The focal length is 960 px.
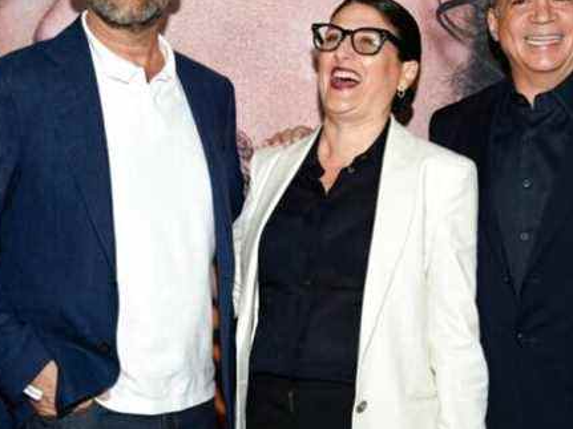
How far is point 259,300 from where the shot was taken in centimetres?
235

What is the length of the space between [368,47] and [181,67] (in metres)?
0.56

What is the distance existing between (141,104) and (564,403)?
126 centimetres

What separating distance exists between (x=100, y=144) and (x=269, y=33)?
1.16m

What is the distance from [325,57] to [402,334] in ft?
2.38

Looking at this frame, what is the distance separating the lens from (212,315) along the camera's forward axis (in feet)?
8.22

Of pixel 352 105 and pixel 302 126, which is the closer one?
pixel 352 105

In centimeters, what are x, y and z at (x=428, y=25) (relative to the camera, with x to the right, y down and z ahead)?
(49, -64, 324)

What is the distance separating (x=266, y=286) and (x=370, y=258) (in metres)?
0.28

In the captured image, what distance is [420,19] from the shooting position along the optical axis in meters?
3.24

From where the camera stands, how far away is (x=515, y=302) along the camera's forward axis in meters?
2.28

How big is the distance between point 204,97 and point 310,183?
1.39ft

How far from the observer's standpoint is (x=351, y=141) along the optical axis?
95.3 inches

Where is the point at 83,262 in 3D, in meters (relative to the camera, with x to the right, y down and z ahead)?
(-0.47, 0.11, 2.26)

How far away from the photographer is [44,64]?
2.34 meters

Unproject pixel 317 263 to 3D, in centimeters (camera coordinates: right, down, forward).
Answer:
(7, 12, 228)

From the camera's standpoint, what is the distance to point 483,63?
3.25 m

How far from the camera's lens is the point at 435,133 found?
270cm

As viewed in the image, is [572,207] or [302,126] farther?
[302,126]

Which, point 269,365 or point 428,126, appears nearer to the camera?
point 269,365

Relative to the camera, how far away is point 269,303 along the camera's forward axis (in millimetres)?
2326
